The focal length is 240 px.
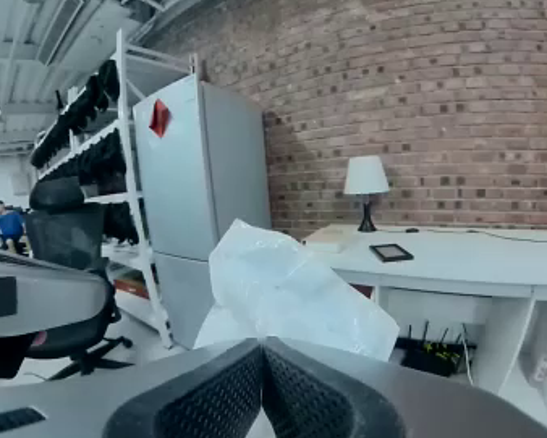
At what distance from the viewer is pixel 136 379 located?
0.064 m

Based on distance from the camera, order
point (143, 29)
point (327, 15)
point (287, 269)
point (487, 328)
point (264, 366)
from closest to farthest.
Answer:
1. point (264, 366)
2. point (287, 269)
3. point (487, 328)
4. point (327, 15)
5. point (143, 29)

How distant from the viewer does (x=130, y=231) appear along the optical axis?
4.189 feet

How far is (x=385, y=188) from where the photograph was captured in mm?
1083

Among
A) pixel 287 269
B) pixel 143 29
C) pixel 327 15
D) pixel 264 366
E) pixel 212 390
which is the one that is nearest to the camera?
pixel 212 390

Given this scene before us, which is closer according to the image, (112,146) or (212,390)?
(212,390)

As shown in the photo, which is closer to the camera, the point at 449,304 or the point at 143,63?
the point at 449,304

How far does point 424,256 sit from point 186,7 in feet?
7.881

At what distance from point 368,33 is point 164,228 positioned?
5.001 feet

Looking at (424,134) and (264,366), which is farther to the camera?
(424,134)

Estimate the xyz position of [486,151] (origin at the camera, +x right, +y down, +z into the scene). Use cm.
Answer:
(103.1, -32.6, 94.9)

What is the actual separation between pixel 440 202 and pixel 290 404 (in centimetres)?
133.9

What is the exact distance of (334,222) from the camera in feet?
4.635

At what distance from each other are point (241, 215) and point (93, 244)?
2.946ft

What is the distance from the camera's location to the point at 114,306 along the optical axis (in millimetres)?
1111

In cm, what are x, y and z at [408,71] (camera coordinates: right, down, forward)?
(68.9, -74.7, 104.6)

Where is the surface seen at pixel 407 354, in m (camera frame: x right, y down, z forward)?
(0.752, 0.765, 1.184)

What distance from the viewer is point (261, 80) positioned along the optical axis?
1.443 meters

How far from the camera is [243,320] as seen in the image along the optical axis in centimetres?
11.8

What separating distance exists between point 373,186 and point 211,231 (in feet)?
2.501

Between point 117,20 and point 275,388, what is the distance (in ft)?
8.562

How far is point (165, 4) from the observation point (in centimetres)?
144.4

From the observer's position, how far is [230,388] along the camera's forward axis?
80mm
